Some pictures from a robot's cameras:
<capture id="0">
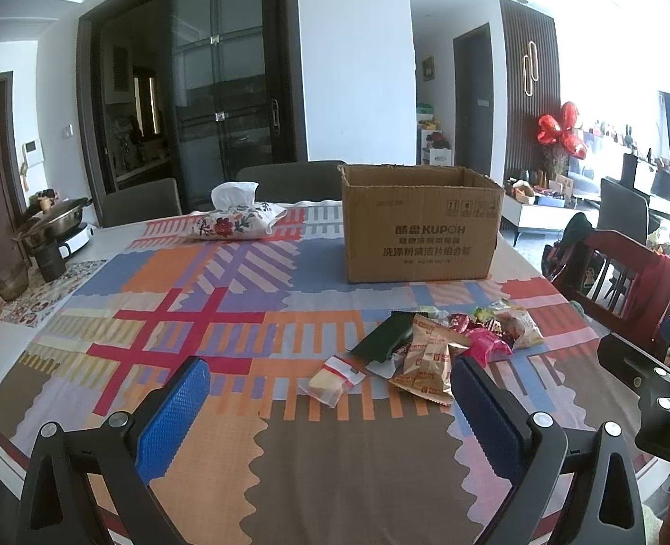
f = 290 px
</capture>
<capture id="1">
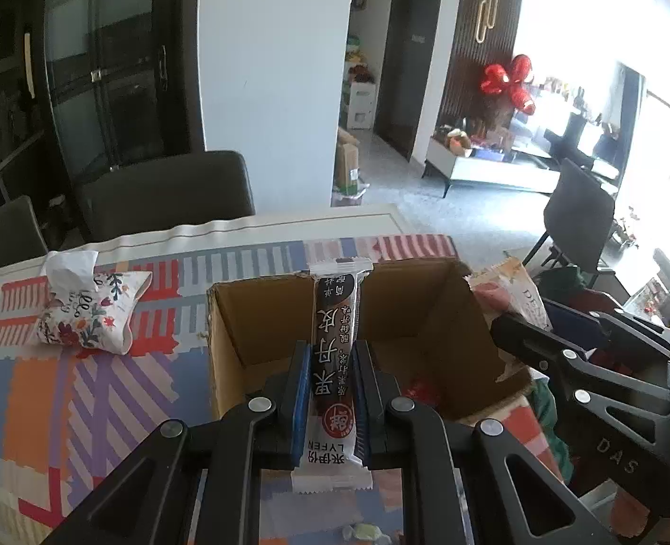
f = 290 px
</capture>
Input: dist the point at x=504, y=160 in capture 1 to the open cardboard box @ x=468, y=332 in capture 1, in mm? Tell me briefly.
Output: It's about 2416 mm.
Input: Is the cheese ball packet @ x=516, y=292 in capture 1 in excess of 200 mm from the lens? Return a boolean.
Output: False
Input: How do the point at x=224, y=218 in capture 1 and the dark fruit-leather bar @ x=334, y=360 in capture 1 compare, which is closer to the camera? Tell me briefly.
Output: The dark fruit-leather bar @ x=334, y=360 in capture 1 is nearer.
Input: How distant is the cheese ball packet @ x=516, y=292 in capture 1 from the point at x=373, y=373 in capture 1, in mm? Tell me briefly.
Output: They're about 92 mm apart.
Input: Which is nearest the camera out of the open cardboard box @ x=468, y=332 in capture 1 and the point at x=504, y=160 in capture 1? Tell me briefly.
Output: The open cardboard box @ x=468, y=332 in capture 1 is closer.
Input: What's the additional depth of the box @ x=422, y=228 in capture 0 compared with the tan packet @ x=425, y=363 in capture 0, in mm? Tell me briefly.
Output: Approximately 128 mm.
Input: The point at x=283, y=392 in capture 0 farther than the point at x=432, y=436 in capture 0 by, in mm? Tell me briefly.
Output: Just about 52 mm.
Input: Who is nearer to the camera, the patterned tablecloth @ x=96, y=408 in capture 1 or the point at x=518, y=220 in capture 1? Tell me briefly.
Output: the patterned tablecloth @ x=96, y=408 in capture 1
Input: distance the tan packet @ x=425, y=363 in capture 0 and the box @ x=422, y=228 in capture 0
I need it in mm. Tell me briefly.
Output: Around 195 mm, point to point.
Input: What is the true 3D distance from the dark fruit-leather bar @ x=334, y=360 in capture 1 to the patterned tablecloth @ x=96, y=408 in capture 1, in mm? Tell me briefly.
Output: ~354 mm
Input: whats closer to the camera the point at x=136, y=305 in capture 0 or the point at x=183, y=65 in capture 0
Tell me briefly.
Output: Should be the point at x=136, y=305 in capture 0.
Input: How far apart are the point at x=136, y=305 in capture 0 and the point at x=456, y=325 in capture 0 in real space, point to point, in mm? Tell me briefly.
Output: About 477 mm.
